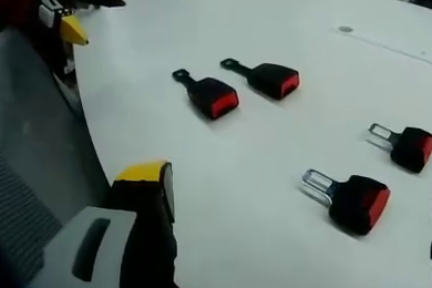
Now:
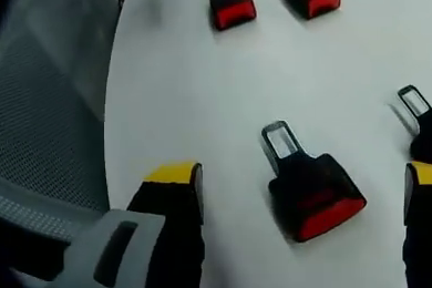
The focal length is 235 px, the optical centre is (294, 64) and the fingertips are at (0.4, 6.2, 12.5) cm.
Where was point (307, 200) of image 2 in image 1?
[362, 201]
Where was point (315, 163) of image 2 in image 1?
[349, 182]
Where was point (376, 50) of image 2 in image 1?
[338, 109]
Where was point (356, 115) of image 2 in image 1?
[348, 152]
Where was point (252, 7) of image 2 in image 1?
[235, 96]
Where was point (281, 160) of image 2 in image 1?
[329, 189]
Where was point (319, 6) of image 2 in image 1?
[287, 87]
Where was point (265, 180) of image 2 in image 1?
[321, 210]
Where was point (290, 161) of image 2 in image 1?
[335, 186]
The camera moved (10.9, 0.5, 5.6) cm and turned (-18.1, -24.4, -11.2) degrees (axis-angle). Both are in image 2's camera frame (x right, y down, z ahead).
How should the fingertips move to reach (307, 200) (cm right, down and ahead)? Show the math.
Same point in image 1: (362, 201)
Lens distortion: large, but it has little effect on this depth
With the camera's turn undone = (362, 201) rotated by (18.1, 24.4, 11.2) degrees = (447, 152)
Disparity in x = 447 − 307 = 140 px
Pixels from centre = 447 − 294 = 153 px
Depth = (focal length × move right − pixels from centre × move ahead) / disparity = (235 × 10.9 − 153 × 5.6) / 140 = (2561.5 − 856.8) / 140 = 1704.7 / 140 = 12.2 cm
Right of the camera ≈ 0.8 cm
Down from the camera ≈ 8.1 cm
From the fingertips = (right, down, depth) − fingertips = (0.8, 8.1, 12.2) − (0.4, 6.2, 12.5) = (0.4, 1.9, -0.3) cm
Would the fingertips close on that exact spot? maybe
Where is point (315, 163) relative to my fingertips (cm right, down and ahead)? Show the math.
Same point in image 1: (349, 182)
Lens distortion: large, but it has little effect on this depth
With the camera's turn undone = (349, 182) rotated by (18.1, 24.4, 11.2) degrees = (439, 131)
Disparity in x = 439 − 315 = 124 px
Pixels from centre = 439 − 294 = 145 px
Depth = (focal length × move right − pixels from centre × move ahead) / disparity = (235 × 10.9 − 145 × 5.6) / 124 = (2561.5 − 812) / 124 = 1749.5 / 124 = 14.1 cm
Right of the camera ≈ 1.3 cm
Down from the camera ≈ 6.4 cm
From the fingertips = (right, down, depth) − fingertips = (1.3, 6.4, 14.1) − (0.4, 6.2, 12.5) = (0.9, 0.2, 1.6) cm
Would the fingertips close on that exact spot? no
